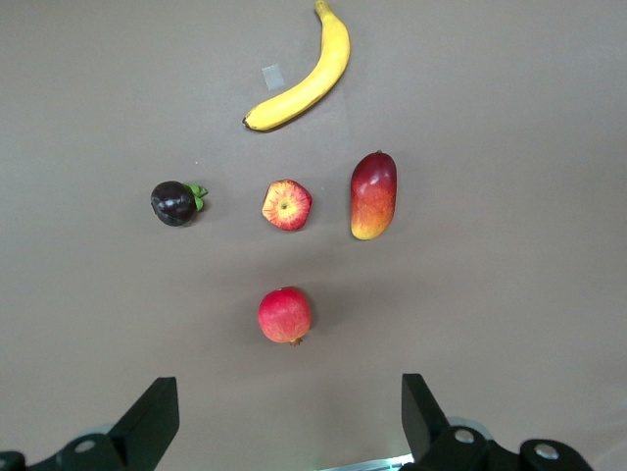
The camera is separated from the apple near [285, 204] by 50.6 cm.
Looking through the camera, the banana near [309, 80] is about 50.2 cm away.
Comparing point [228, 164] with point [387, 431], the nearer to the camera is point [228, 164].
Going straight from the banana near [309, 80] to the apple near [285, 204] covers 16.7 cm.
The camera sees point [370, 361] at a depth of 61.6 cm.
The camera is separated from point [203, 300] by 58.7 cm.
